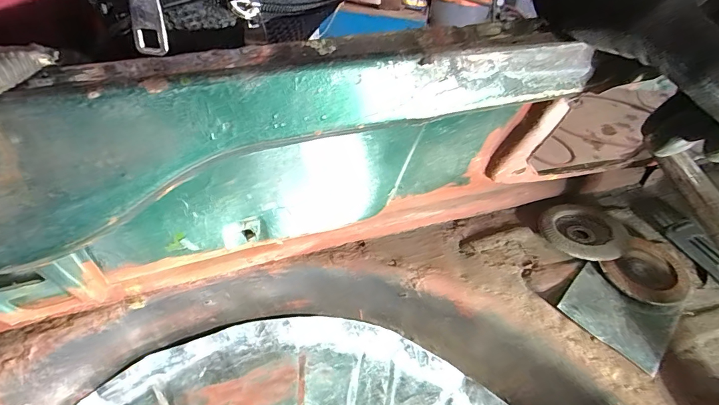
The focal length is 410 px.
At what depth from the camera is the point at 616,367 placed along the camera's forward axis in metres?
0.34

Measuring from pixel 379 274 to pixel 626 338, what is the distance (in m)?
0.23

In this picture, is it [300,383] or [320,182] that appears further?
[300,383]

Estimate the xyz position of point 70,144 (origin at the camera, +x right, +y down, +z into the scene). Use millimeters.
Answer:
(-108, -22, 152)

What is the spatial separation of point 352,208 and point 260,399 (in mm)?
223

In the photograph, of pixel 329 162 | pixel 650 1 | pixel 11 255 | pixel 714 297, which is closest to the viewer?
pixel 11 255

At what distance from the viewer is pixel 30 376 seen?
1.081 feet

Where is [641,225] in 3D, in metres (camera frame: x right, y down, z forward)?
(0.322, 0.026, 0.462)

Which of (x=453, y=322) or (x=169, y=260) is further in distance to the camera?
(x=453, y=322)

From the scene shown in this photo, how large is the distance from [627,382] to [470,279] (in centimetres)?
14.7

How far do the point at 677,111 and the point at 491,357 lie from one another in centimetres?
29.1

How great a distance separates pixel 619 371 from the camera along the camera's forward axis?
0.34m

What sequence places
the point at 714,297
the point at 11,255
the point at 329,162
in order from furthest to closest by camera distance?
the point at 714,297 → the point at 329,162 → the point at 11,255

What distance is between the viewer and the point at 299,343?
44.6 cm

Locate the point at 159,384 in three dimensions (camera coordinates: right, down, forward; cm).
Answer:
(-20.0, 18.2, 40.4)

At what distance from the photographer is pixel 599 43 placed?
206 millimetres

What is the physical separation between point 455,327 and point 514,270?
84mm

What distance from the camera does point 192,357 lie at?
0.42 m

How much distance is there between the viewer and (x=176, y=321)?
1.338ft

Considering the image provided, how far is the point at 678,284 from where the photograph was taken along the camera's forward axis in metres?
0.39

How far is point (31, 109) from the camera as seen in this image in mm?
145

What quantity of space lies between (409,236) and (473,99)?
23.9 centimetres

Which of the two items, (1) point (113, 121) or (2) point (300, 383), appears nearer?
(1) point (113, 121)
